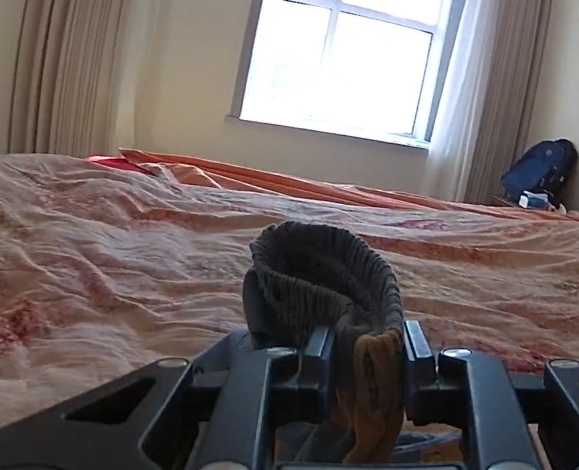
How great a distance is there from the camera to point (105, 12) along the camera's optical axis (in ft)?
7.99

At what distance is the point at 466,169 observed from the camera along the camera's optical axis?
290.9cm

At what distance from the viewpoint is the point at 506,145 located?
2.93 meters

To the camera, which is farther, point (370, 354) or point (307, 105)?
point (307, 105)

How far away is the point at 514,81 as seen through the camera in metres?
2.82

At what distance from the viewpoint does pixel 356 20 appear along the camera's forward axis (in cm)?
342.4

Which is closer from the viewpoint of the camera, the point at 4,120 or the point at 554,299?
the point at 554,299

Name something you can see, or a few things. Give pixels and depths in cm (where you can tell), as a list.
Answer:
- blue backpack [539,166]: 248.4 cm
- curtained window [356,32]
- gathered waistband [323,283]

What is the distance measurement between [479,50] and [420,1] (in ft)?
3.09

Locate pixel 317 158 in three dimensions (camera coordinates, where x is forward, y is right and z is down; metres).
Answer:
(2.957, 0.167, -0.458)

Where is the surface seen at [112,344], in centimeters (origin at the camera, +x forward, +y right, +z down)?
(41.1, -15.9, 9.6)

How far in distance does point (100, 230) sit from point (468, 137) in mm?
2708

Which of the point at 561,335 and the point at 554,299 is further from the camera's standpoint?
the point at 554,299

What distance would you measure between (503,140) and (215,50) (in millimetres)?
1891

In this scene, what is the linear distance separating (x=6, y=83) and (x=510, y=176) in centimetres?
297.3

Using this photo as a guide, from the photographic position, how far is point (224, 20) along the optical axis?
2.69m

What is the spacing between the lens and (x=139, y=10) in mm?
2466

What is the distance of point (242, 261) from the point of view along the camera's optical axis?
2.123 ft
